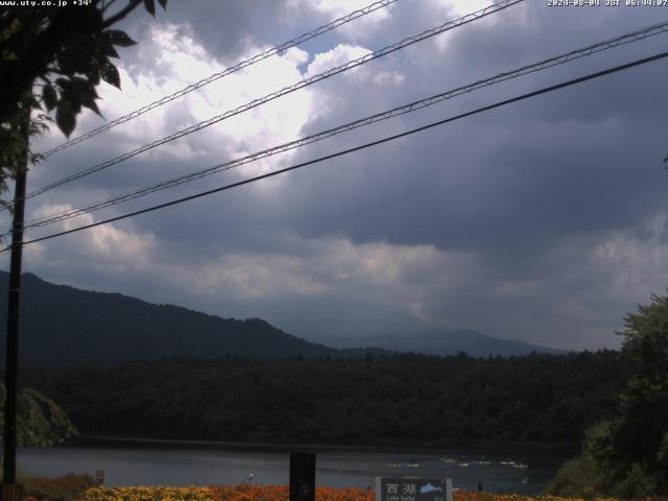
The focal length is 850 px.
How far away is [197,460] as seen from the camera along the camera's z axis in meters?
51.9

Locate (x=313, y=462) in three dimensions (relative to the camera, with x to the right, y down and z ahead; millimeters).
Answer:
(-205, 2141, 8609)

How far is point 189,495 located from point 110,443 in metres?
64.8

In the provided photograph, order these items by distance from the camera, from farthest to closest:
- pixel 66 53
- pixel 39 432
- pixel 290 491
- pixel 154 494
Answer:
1. pixel 39 432
2. pixel 154 494
3. pixel 290 491
4. pixel 66 53

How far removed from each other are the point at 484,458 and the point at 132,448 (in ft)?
91.2

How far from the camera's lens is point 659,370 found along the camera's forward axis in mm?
19859

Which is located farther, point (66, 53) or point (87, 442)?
point (87, 442)

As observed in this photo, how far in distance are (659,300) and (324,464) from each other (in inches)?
1228

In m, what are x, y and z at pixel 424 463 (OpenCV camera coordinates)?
(5.88, 13.90, 55.59)

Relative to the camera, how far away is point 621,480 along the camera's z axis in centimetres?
2009

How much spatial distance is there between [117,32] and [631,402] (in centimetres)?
1899

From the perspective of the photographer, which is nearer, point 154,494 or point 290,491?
point 290,491

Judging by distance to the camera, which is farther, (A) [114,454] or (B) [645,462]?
(A) [114,454]

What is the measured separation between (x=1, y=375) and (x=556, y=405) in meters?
53.6

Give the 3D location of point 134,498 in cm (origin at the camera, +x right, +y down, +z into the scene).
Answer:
(-372, 461, 1589)

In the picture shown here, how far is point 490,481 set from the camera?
133 ft

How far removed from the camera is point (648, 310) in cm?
2128

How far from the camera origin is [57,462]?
4800cm

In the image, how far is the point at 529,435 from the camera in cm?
7856

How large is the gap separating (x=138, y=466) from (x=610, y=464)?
30.7m

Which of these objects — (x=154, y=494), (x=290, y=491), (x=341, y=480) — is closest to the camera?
(x=290, y=491)

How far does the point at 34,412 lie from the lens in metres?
19.1

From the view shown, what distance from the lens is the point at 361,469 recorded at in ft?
151
